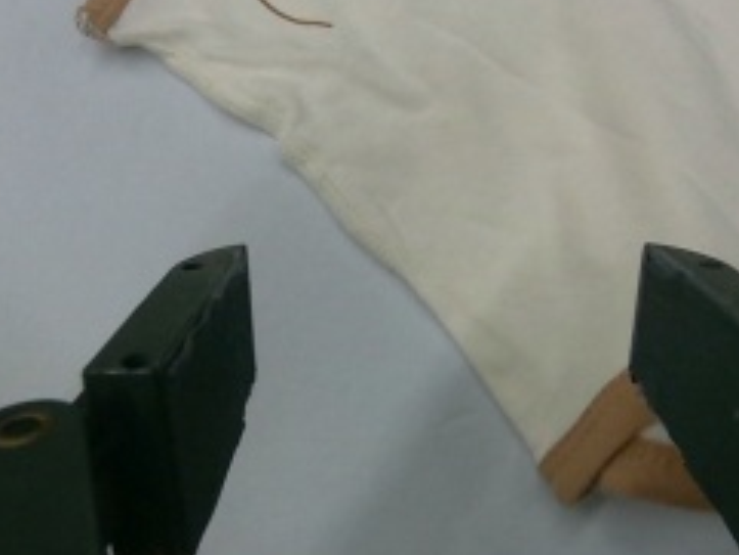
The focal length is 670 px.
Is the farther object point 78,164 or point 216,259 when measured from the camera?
point 78,164

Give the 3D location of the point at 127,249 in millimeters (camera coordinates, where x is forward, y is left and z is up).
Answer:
(188, 67, 8)

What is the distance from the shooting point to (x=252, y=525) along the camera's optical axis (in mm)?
154

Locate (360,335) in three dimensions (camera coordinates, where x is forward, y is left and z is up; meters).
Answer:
(0.161, 0.002, -0.014)

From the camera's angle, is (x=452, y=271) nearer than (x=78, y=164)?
Yes

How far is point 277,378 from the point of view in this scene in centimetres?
16.3

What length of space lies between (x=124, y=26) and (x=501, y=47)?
0.410 ft

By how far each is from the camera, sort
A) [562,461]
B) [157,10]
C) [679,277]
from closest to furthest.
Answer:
[679,277], [562,461], [157,10]

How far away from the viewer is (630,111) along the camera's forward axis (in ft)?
0.52

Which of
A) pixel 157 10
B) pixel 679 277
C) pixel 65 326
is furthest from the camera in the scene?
pixel 157 10

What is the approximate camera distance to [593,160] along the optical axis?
0.520 ft

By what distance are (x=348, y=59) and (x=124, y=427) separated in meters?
0.14

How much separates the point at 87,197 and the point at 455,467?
0.430 ft

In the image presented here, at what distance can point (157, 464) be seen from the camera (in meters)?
0.07

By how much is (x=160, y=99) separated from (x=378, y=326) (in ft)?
0.34

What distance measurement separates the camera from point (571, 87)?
0.17 meters

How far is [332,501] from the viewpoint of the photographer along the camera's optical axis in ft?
0.49

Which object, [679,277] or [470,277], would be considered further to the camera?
[470,277]

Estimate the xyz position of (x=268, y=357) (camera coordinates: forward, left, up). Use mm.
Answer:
(166, 25, -19)

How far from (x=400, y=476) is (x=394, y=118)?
0.300 feet

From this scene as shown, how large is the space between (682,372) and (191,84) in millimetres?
164

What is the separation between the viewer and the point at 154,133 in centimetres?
19.9

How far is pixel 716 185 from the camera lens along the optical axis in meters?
0.15
